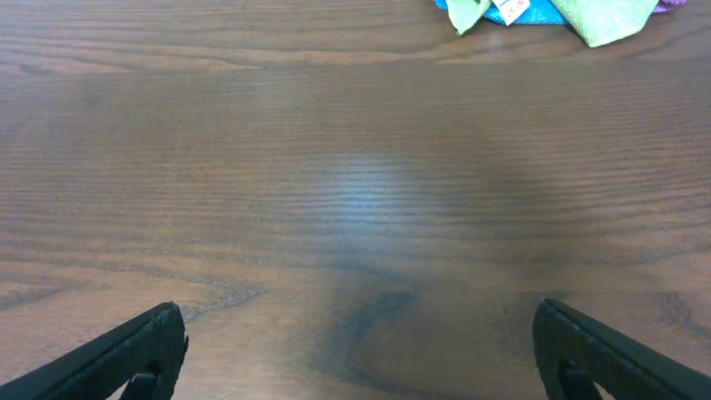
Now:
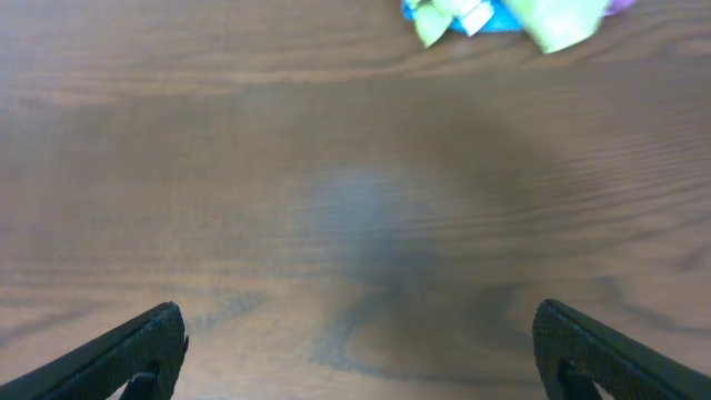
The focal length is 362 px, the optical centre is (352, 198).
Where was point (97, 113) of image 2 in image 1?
[99, 83]
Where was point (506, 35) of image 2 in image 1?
[546, 27]
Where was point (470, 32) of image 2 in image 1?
[506, 22]
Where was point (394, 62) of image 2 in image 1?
[423, 49]
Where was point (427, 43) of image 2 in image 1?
[459, 31]
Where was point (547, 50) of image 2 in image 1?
[592, 43]
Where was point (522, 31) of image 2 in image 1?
[566, 23]
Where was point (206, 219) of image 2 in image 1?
[204, 198]
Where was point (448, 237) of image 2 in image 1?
[478, 234]
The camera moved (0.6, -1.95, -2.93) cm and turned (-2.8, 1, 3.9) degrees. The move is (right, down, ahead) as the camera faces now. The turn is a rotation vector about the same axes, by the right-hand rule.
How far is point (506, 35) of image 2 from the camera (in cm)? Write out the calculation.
Same point in image 1: (546, 27)
Lens distortion: small
With the camera's turn undone = (546, 27) rotated by (2.8, -1, -3.9) degrees = (530, -6)
Parallax in y = -6 - 35 = -41 px
Pixels from centre = -6 - 198 = -204 px
Depth = (focal length * move down - pixels from centre * move ahead) / parallax = (362 * (-1.95) - (-204) * (-2.93)) / (-41) = (-705.9 - 597.72) / (-41) = -1303.62 / (-41) = 31.8 cm
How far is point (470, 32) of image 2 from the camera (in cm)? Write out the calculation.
Same point in image 1: (506, 22)
Lens distortion: small
With the camera's turn undone = (506, 22) rotated by (2.8, -1, -3.9) degrees = (489, -9)
Parallax in y = -9 - 32 = -41 px
Pixels from centre = -9 - 198 = -207 px
Depth = (focal length * move down - pixels from centre * move ahead) / parallax = (362 * (-1.95) - (-207) * (-2.93)) / (-41) = (-705.9 - 606.51) / (-41) = -1312.41 / (-41) = 32.0 cm
